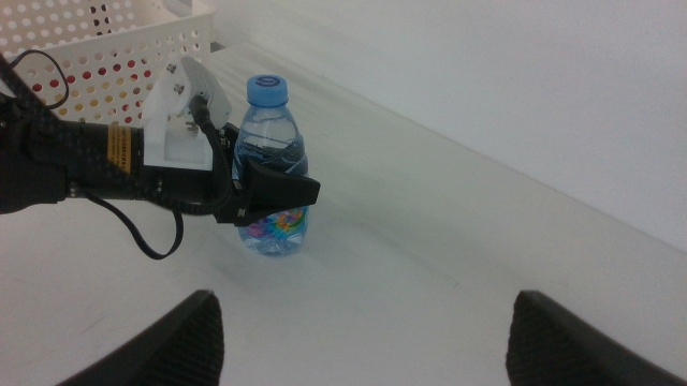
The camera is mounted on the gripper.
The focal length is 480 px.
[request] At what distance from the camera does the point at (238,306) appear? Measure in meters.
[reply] I'd estimate 0.413 meters.
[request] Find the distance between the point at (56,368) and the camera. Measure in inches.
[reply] Maybe 13.9 inches.
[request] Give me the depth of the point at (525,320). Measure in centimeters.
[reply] Around 10.9 centimeters.
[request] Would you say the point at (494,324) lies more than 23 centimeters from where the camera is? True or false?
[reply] true
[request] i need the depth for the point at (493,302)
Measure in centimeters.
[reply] Roughly 44.3 centimeters.
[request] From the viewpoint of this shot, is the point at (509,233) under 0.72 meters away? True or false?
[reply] true
